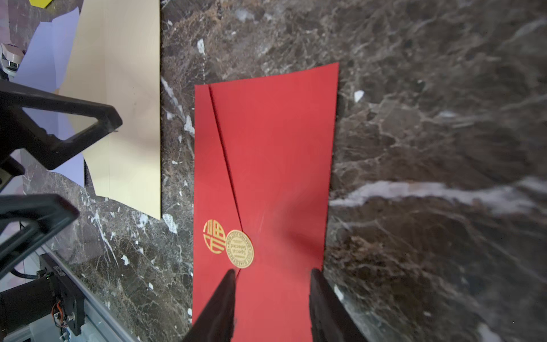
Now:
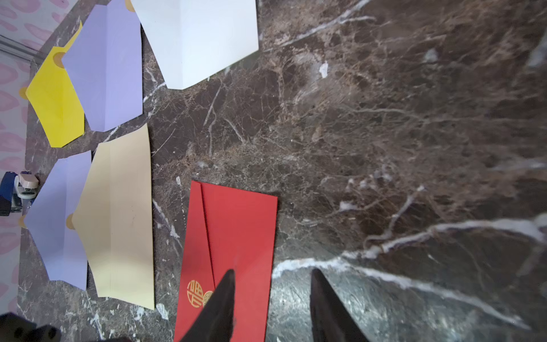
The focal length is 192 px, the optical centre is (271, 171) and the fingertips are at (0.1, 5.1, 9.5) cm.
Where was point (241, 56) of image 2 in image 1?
out of view
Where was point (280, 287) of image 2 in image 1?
[358, 222]
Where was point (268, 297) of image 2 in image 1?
[324, 235]
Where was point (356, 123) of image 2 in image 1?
out of view
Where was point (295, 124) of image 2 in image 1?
out of view
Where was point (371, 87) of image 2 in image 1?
out of view
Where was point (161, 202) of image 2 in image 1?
[173, 81]
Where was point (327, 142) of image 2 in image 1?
out of view
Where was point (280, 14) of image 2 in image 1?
out of view
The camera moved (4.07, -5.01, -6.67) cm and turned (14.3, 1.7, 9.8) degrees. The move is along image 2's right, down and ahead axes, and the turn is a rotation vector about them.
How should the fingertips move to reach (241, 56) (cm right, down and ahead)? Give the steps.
In image 1: out of view, so can't triangulate
Estimated depth ≈ 19.4 cm
Right of the camera ≈ -3.1 cm
Down from the camera ≈ -10.9 cm
From the fingertips = (right, down, depth) - fingertips = (-3.1, -10.9, 19.4) - (0.1, 5.1, 9.5) = (-3.2, -16.0, 9.9) cm
If I closed now, would that point be between the fingertips? no
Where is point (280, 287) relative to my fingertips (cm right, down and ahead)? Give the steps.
In image 1: (358, 222)
Lens distortion: small
Without the rotation = (358, 222) rotated by (-14.3, -1.7, -9.8) degrees = (371, 259)
Disparity in x = 371 - 280 = 91 px
Pixels from centre = 371 - 271 = 100 px
Depth = (focal length · move right - pixels from centre · move ahead) / disparity = (192 · 4.07 - 100 · (-6.67)) / 91 = (781.44 - (-667)) / 91 = 1448.44 / 91 = 15.9 cm
Right of the camera ≈ 0.8 cm
Down from the camera ≈ 9.0 cm
From the fingertips = (right, down, depth) - fingertips = (0.8, 9.0, 15.9) - (0.1, 5.1, 9.5) = (0.7, 3.9, 6.4) cm
If I closed now, would that point be between the fingertips? no
